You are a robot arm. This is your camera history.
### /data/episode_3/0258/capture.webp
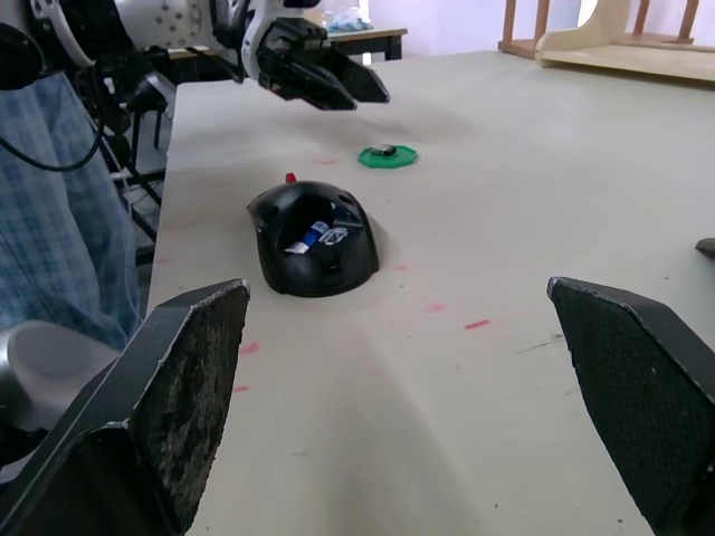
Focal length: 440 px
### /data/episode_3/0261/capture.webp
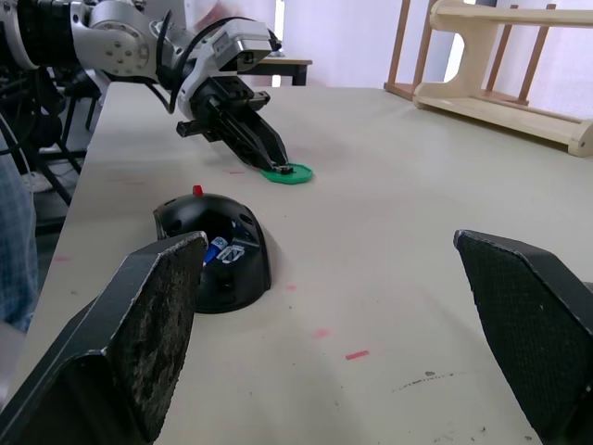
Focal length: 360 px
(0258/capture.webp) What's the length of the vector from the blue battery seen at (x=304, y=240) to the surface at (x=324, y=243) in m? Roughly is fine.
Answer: 0.01 m
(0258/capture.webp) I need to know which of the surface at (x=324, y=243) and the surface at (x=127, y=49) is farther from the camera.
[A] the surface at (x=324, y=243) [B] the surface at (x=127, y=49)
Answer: [B] the surface at (x=127, y=49)
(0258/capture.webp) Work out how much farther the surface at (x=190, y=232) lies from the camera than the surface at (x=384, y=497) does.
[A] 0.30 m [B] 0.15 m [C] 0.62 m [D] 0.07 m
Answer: [B] 0.15 m
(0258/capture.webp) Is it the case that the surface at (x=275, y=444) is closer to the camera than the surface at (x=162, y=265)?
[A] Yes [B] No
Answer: [A] Yes
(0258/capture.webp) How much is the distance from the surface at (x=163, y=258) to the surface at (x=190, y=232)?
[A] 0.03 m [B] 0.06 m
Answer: [A] 0.03 m
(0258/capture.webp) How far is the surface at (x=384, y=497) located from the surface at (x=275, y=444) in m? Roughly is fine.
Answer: 0.04 m
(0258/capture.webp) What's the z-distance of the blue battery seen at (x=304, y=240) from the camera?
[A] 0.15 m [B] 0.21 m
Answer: [B] 0.21 m
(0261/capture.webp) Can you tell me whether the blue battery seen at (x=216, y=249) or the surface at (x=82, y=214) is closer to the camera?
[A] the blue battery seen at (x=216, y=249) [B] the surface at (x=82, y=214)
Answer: [A] the blue battery seen at (x=216, y=249)
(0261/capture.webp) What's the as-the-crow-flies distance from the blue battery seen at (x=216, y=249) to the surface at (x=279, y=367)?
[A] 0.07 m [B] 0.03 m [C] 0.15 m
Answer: [A] 0.07 m
